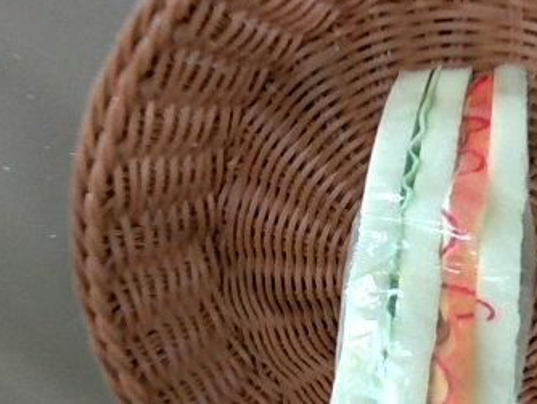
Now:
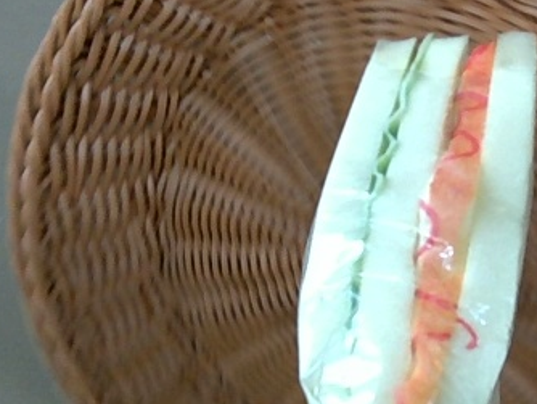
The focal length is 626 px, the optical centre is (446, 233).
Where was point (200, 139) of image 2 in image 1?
[261, 153]
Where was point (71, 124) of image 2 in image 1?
[135, 144]
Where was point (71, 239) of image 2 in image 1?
[133, 261]
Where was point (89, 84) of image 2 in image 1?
[153, 103]
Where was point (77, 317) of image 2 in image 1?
[141, 340]
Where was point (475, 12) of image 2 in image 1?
out of view
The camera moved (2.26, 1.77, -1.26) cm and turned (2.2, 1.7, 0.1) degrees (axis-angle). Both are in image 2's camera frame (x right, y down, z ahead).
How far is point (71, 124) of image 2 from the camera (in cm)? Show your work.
In image 1: (135, 144)
Lens distortion: small
Corrected for the turn = (135, 144) rotated by (-2.2, -1.7, -0.1) degrees = (113, 168)
Disparity in y = 168 - 124 = 44 px
Pixels from centre = 168 - 233 = -65 px
Depth = (focal length * move down - pixels from centre * move ahead) / disparity = (626 * 1.77 - (-65) * (-1.26)) / 44 = (1108.02 - 81.9) / 44 = 1026.12 / 44 = 23.3 cm
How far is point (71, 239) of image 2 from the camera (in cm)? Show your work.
In image 1: (133, 261)
Lens distortion: small
Corrected for the turn = (133, 261) rotated by (-2.2, -1.7, -0.1) degrees = (109, 286)
Disparity in y = 286 - 239 = 47 px
Pixels from centre = 286 - 233 = 53 px
Depth = (focal length * move down - pixels from centre * move ahead) / disparity = (626 * 1.77 - 53 * (-1.26)) / 47 = (1108.02 - (-66.78)) / 47 = 1174.8 / 47 = 25.0 cm
